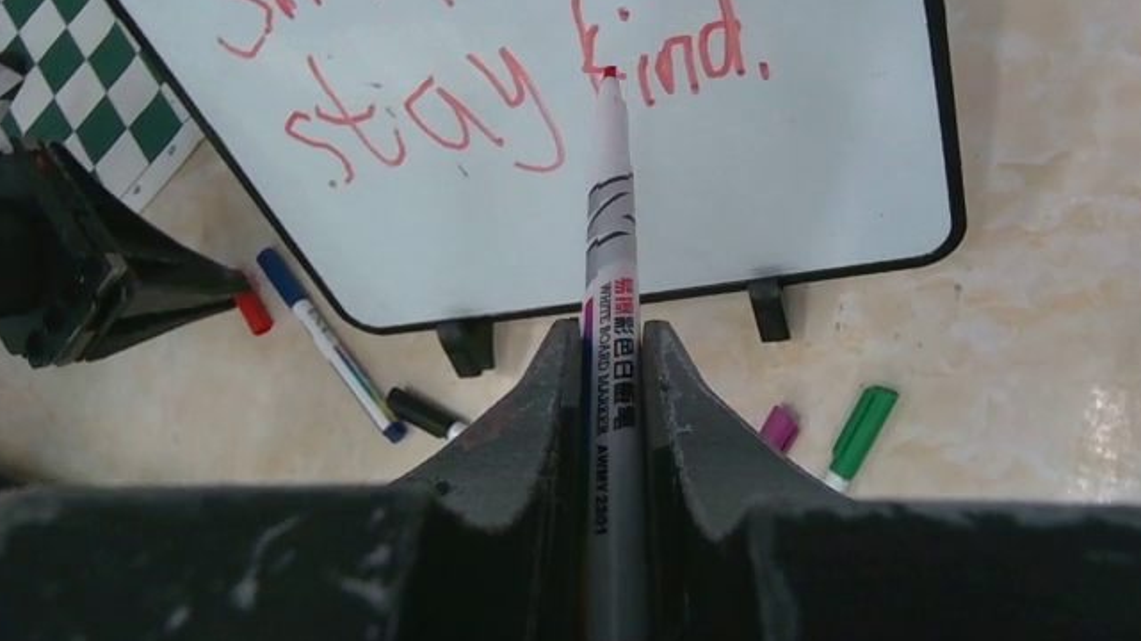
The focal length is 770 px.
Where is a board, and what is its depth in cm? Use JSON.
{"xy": [387, 4], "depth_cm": 28.0}
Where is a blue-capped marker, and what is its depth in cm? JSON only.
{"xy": [349, 378], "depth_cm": 41.0}
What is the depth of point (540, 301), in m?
0.362
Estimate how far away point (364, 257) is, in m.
0.362
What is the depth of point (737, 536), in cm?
3.3
